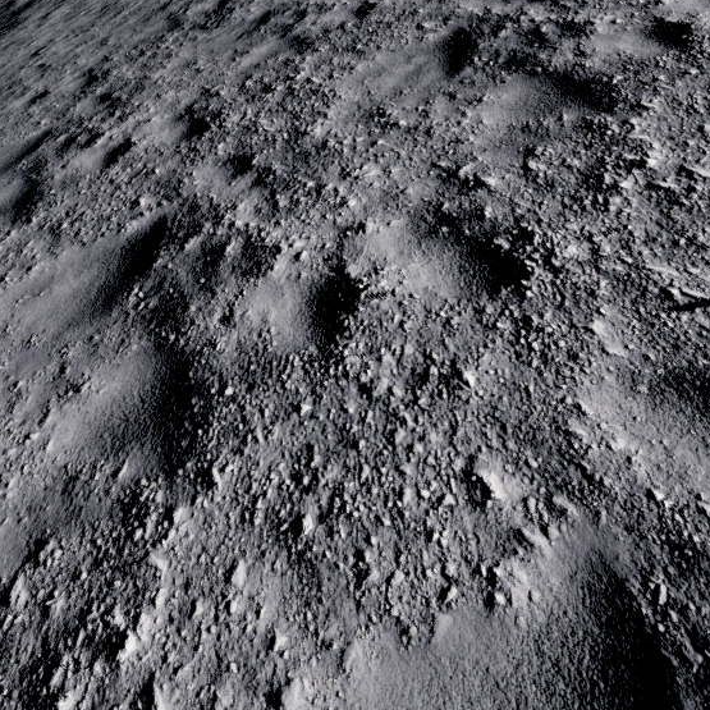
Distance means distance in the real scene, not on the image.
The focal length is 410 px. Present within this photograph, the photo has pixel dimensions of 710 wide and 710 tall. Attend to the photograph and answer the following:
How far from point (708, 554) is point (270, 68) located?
21.4 feet

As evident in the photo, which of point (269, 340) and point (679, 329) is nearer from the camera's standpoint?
point (679, 329)

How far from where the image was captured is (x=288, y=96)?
4878 mm

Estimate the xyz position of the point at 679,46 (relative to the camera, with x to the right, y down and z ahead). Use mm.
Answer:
(2806, -2661, 3731)

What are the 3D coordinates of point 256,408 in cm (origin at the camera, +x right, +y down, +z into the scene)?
(-56, 31, 230)

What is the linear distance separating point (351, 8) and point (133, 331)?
625 centimetres

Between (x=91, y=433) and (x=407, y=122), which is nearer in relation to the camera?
(x=91, y=433)

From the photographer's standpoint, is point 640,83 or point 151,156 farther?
point 151,156

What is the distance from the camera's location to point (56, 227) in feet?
13.6

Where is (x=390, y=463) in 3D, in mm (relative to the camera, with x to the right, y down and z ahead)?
(169, 527, 1954)

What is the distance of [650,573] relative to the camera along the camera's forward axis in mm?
1508

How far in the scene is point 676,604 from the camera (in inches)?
56.7

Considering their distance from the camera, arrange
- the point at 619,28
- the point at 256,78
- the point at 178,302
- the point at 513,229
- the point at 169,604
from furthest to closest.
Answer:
the point at 256,78, the point at 619,28, the point at 178,302, the point at 513,229, the point at 169,604

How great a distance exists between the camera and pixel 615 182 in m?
2.85

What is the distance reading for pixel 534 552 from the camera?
5.31 feet

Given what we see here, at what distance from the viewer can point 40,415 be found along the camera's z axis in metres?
2.61

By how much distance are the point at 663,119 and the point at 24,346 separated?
5089mm

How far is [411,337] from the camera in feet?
7.86

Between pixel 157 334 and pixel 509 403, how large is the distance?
7.64 ft

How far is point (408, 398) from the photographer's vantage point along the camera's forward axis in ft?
7.06

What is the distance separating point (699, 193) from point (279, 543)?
3199 mm

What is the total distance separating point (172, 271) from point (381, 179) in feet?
6.11

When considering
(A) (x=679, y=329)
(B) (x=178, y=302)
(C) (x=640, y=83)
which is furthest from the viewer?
(C) (x=640, y=83)
